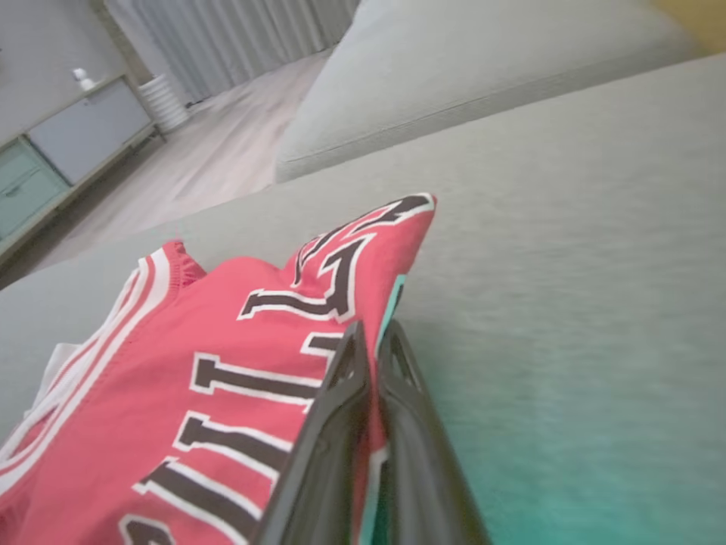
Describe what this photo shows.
A dark gripper is holding a red garment with black and white lettering over a grey-green padded surface. A large cushion sits behind it. In the background are a pale wood-look floor, a low cabinet and a grey curtain.
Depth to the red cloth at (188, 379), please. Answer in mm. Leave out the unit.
128
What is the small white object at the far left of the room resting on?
The small white object is on top of the low cabinet.
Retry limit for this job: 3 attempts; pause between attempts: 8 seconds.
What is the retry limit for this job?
3 attempts
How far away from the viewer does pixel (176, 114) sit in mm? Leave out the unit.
3021
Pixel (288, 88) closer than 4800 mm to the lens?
Yes
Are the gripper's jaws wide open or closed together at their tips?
closed together at their tips
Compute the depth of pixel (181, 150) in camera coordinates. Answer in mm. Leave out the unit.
2441
